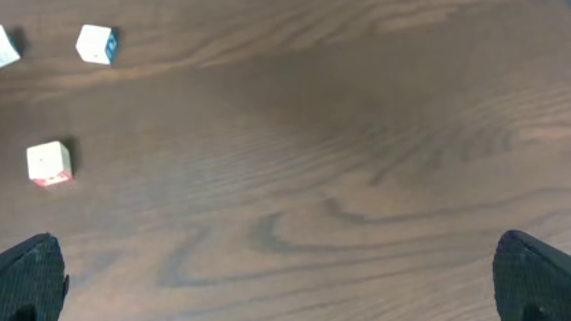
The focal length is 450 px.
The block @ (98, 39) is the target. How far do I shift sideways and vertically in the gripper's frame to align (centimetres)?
Go 19.1 centimetres left and 6.4 centimetres down.
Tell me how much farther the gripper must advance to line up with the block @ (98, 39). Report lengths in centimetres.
39.4 centimetres or so.
